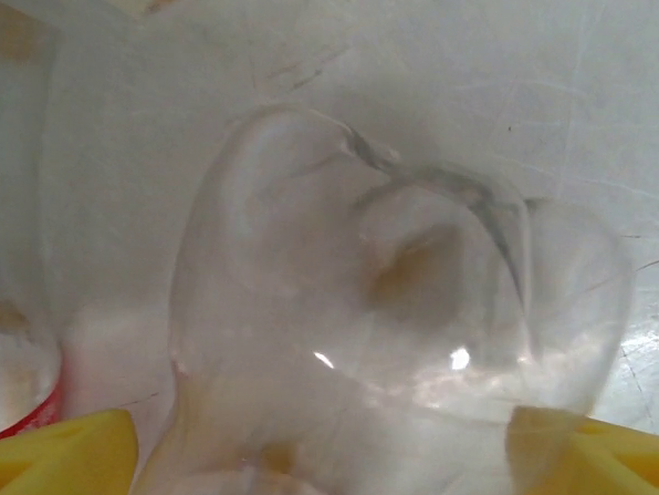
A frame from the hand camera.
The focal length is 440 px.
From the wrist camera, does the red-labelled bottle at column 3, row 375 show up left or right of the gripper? left
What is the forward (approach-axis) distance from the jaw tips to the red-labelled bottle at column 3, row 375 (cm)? 3.7 centimetres
